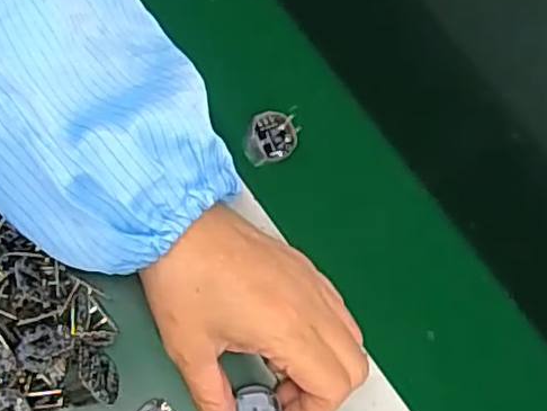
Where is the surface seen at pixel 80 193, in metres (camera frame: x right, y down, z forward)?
(-0.084, -0.005, 0.279)

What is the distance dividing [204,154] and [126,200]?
0.045m

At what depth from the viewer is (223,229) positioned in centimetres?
32.2

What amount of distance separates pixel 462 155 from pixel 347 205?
532 millimetres

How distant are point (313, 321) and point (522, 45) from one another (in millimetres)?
573

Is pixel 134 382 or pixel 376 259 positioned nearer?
pixel 134 382

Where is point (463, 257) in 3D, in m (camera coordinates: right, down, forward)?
(0.109, 0.029, 0.418)

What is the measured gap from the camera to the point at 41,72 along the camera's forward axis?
0.286 metres

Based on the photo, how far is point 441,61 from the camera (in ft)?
2.802

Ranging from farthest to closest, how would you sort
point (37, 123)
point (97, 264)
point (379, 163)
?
point (379, 163) → point (97, 264) → point (37, 123)

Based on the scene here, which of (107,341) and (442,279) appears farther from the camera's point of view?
(442,279)

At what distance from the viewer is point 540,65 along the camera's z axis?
775 millimetres

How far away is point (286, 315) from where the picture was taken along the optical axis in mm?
308

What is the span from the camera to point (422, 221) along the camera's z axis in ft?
1.368

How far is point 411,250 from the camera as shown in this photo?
418 mm

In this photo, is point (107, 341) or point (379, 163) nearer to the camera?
point (107, 341)

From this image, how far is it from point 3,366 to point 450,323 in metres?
0.257

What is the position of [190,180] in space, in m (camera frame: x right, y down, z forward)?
(-0.039, -0.012, 0.306)

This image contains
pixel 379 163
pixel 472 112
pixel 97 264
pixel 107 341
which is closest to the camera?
pixel 97 264

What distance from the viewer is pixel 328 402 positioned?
0.323 meters

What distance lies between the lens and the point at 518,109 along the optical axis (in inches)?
32.79

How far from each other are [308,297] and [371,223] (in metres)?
0.110

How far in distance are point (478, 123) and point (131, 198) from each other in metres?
0.666
